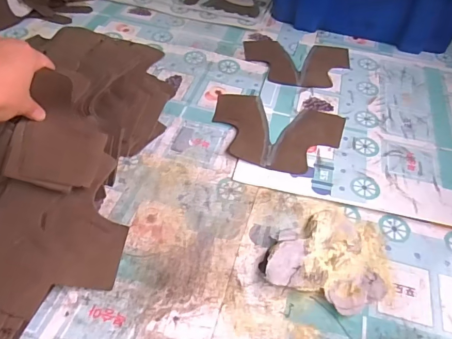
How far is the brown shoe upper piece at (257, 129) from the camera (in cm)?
61.4
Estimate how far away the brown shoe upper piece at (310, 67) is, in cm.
75.4
